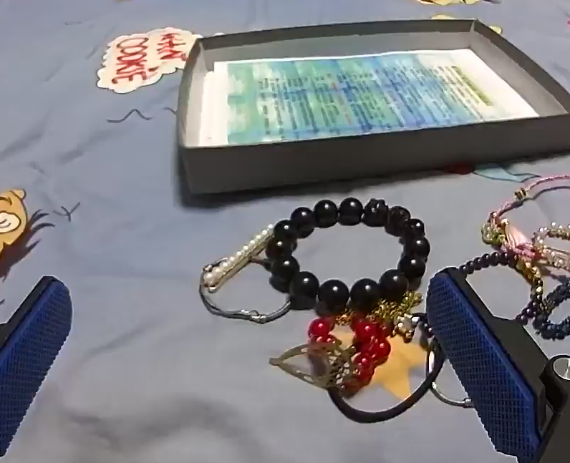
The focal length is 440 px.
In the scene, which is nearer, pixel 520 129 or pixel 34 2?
pixel 520 129

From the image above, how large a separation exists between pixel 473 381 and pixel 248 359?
0.119 meters

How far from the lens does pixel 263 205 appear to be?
26.8cm

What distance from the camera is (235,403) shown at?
175mm

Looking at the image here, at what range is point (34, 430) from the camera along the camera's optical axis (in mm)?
155

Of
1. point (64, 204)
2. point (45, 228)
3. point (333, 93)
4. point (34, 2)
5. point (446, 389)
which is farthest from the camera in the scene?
point (34, 2)

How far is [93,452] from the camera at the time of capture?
0.506 feet

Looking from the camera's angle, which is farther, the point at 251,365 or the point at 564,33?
the point at 564,33

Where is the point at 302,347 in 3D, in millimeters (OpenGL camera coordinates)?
(8, -49, -182)

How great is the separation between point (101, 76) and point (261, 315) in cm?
31.1

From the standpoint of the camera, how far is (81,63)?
0.413 meters

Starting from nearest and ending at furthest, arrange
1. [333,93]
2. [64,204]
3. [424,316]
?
1. [424,316]
2. [64,204]
3. [333,93]

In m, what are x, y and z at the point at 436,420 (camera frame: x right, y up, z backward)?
(0.066, -0.084, -0.172)

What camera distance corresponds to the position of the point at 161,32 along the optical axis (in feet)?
1.536

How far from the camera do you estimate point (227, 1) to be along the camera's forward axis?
0.556 m

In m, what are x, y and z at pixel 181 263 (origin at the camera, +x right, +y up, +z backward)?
(-0.055, -0.018, -0.233)

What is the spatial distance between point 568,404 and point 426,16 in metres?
0.554

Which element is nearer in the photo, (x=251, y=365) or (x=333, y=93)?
(x=251, y=365)

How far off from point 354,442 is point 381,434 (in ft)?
0.039

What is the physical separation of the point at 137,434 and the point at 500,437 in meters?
0.141

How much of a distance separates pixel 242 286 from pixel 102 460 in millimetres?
110

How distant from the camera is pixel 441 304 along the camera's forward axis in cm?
10.8

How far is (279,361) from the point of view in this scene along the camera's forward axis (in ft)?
0.618
